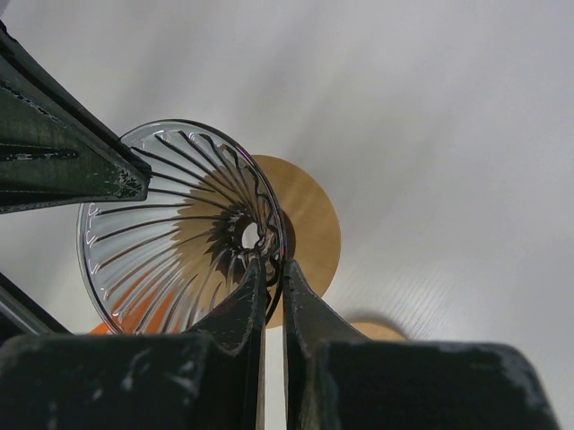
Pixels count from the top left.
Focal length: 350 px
Find the distance between the point at (546,336) and the camera.
A. 169 mm B. 336 mm C. 85 mm
B
From this vantage point, how far off is the point at (212,163)?
A. 124 mm B. 57 mm C. 84 mm D. 183 mm
D
In three-dimensional space, how far apart are the point at (127,15) and the point at (518,256)?
A. 513 mm B. 346 mm C. 158 mm D. 234 mm
A
How far into the scene is the point at (518,256), counting from the camera?
A. 73 mm B. 341 mm C. 34 mm D. 158 mm
B
distance camera the point at (235,134)
A. 275 mm B. 395 mm
B
Could you estimate how far the point at (162,203) is from the camera?
A. 571 mm B. 111 mm C. 331 mm D. 191 mm
D
How far from the camera would you say the point at (127,15) is?
A. 654 mm B. 421 mm
B
